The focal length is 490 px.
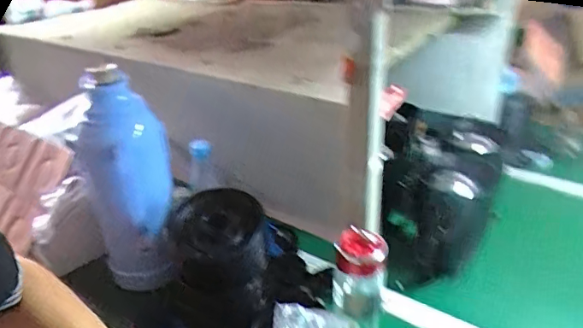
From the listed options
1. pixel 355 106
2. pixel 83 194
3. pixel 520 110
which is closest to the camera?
pixel 355 106

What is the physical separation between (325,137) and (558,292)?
1.996 ft

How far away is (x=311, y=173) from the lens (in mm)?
814

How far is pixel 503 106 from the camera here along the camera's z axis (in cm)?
123.6

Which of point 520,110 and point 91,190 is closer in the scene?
point 91,190

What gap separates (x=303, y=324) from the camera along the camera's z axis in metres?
0.585

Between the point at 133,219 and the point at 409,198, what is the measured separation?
1.561 feet

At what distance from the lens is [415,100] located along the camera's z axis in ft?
4.727

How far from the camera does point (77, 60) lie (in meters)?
1.213

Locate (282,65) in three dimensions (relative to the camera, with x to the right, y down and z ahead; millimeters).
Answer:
(-17, -183, 903)

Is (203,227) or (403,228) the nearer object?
(203,227)

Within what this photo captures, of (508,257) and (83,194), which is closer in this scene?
(83,194)

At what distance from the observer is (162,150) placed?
0.762 meters

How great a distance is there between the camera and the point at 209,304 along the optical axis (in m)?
0.778

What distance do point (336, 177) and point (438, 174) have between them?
0.180 meters

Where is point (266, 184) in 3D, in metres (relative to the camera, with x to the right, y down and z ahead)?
(-0.048, 0.038, 0.917)

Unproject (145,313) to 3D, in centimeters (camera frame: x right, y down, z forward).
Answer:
(-24.7, 25.2, 82.2)

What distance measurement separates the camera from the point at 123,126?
73.0 cm

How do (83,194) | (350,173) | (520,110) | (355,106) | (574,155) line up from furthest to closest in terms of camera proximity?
(574,155) → (520,110) → (83,194) → (350,173) → (355,106)

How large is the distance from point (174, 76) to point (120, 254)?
16.57 inches

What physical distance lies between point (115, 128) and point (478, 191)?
565mm

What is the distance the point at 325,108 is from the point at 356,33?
0.147 m

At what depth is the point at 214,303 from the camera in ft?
2.532
